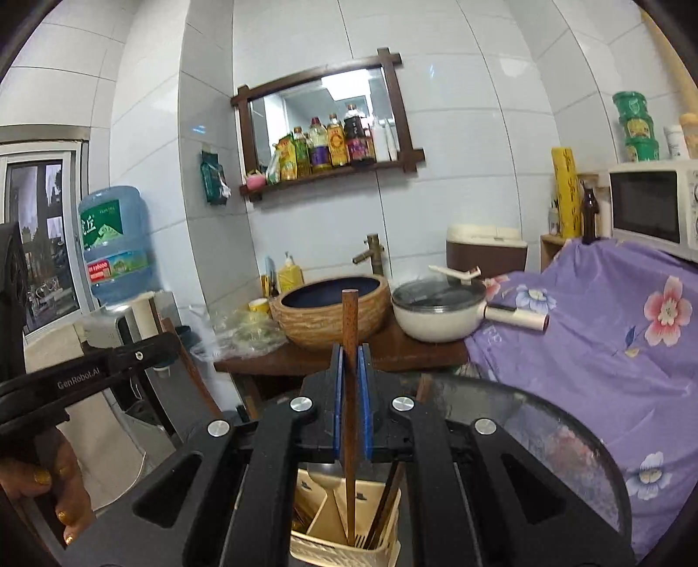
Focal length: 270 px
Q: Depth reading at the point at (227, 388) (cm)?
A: 89.7 centimetres.
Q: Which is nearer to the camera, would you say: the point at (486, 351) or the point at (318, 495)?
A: The point at (318, 495).
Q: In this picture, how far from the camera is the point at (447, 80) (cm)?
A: 84.1 centimetres.
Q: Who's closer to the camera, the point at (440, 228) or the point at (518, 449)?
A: The point at (518, 449).
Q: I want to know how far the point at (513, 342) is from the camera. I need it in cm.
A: 58.5 centimetres.
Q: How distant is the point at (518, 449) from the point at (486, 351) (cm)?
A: 66.7 centimetres.
